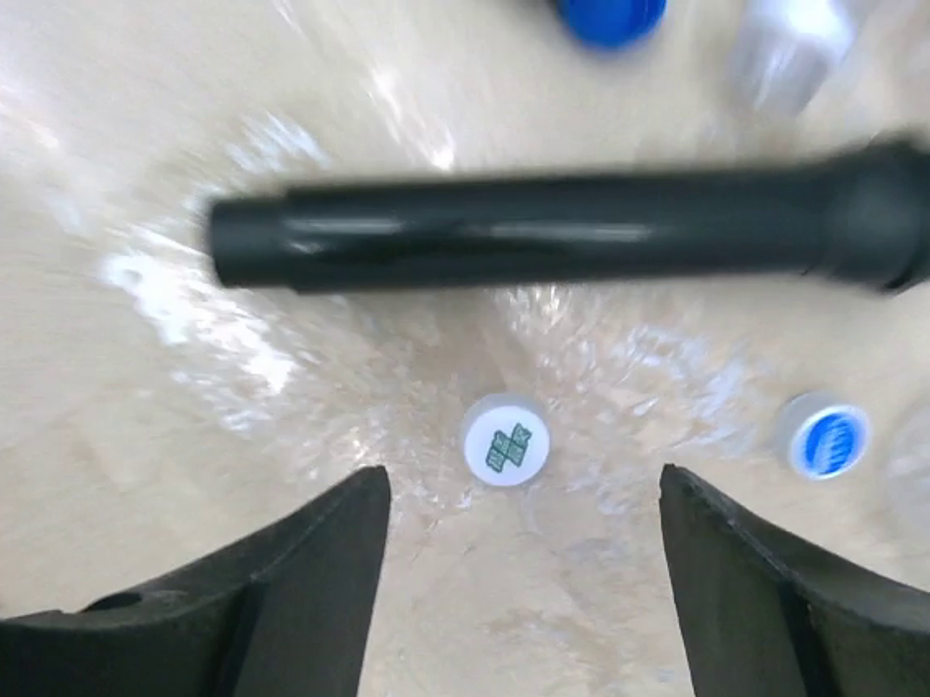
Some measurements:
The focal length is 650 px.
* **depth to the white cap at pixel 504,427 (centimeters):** 21.2
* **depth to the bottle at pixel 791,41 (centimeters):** 17.3
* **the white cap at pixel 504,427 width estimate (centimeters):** 2.9
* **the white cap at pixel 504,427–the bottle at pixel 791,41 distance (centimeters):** 13.8
